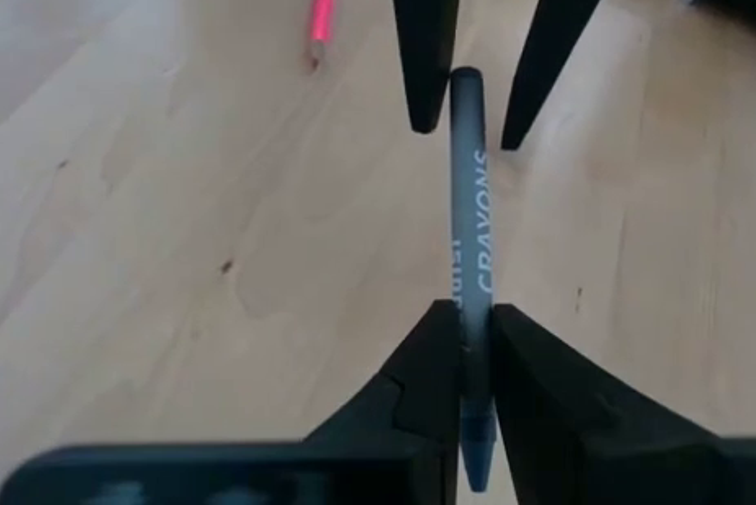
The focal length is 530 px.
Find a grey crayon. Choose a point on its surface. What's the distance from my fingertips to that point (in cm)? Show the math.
Where the fingertips would meet: at (485, 330), depth ≈ 10.9 cm
Grey crayon: at (469, 226), depth ≈ 10.5 cm
Ahead = object depth - fingertip depth = 10.5 - 10.9 = -0.4 cm
Right of the fingertips ≈ -0.4 cm
Down from the fingertips ≈ -2.1 cm
Distance = √(ahead² + right² + down²) = √((-0.4)² + (-0.4)² + (-2.1)²) = 2.2 cm
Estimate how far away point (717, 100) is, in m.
0.29
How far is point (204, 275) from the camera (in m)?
0.18
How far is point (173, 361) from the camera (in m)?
0.17
